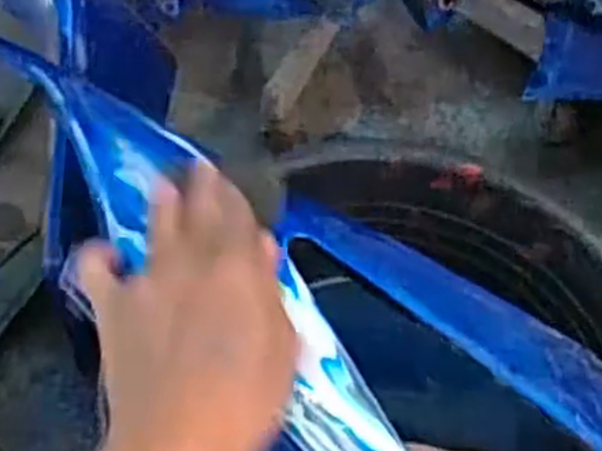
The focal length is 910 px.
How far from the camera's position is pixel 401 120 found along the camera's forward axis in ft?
3.083

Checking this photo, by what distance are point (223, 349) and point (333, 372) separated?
7.8cm

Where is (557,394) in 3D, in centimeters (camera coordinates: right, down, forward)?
(12.8, 8.4, 45.6)

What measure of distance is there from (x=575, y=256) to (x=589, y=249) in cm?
1.2

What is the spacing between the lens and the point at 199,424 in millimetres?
384

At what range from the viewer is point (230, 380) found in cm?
39.6

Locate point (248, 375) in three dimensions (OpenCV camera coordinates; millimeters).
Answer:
(-23, 65, 400)

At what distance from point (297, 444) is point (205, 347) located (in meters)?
0.077

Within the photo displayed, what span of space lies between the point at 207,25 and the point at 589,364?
0.566 meters

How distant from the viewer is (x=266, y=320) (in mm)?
415

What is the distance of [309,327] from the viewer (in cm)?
47.1

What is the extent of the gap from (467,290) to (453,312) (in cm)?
4.5

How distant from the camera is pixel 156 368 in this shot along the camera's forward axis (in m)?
0.402

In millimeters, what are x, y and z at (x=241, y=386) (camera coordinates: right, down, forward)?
(-25, 69, 396)

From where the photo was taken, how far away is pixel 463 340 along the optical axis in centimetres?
46.6

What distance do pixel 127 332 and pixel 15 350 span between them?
1.382 feet

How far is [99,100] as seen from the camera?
1.836ft

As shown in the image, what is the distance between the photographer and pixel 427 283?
0.520m
